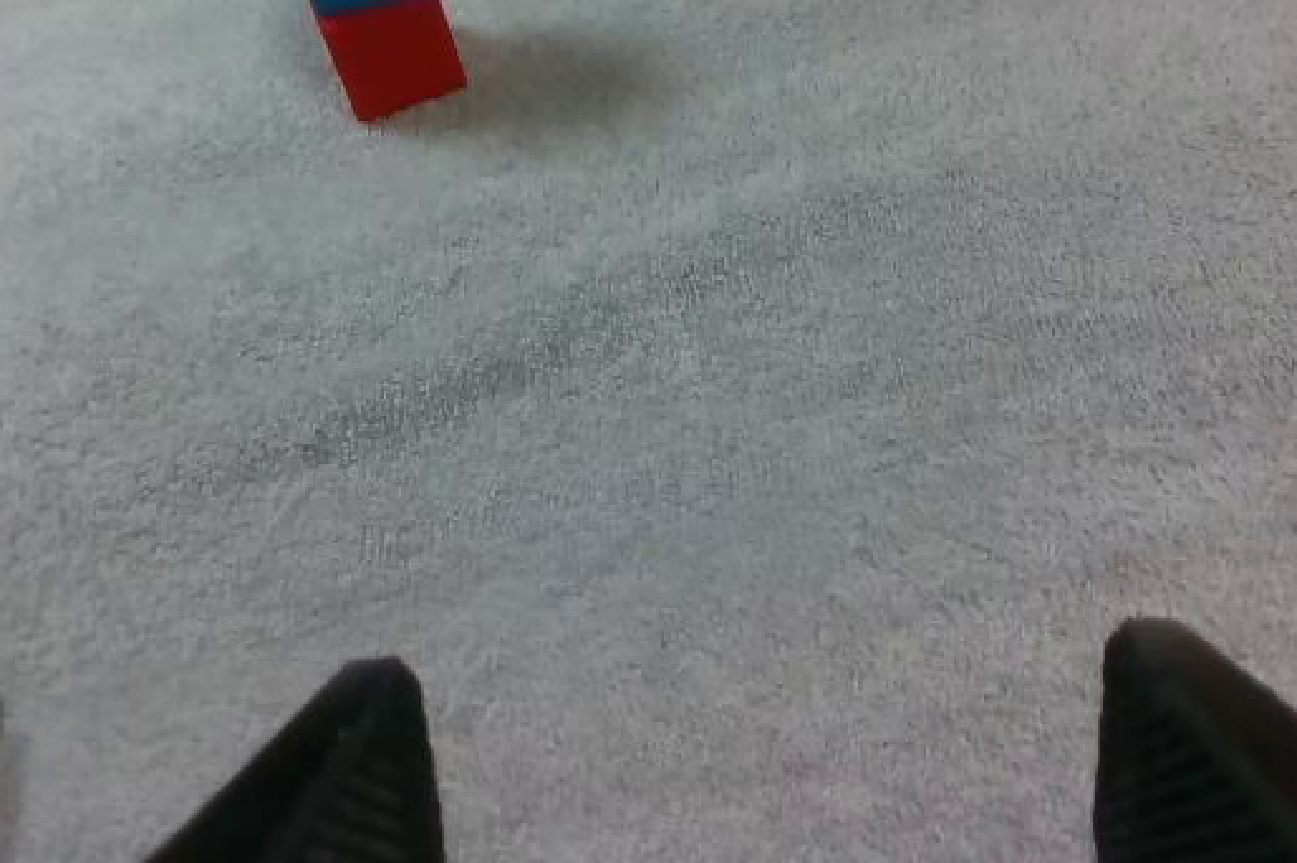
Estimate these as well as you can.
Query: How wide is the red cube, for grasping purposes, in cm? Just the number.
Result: 3.8
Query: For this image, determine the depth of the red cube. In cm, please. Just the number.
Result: 49.7
